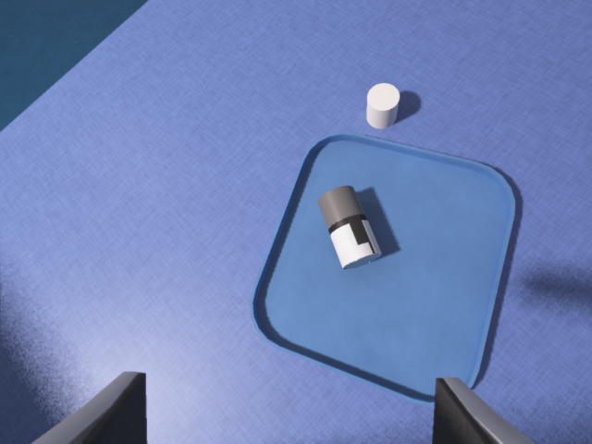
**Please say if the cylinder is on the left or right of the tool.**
right

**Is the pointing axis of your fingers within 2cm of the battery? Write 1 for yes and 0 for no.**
0

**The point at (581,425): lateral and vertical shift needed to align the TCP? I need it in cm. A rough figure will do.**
right by 20 / down by 11

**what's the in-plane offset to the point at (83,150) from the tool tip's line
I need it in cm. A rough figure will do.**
left by 22 / up by 9

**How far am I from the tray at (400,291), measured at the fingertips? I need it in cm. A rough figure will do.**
23

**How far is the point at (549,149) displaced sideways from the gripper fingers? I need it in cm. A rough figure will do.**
right by 22

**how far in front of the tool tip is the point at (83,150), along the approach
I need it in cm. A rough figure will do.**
32

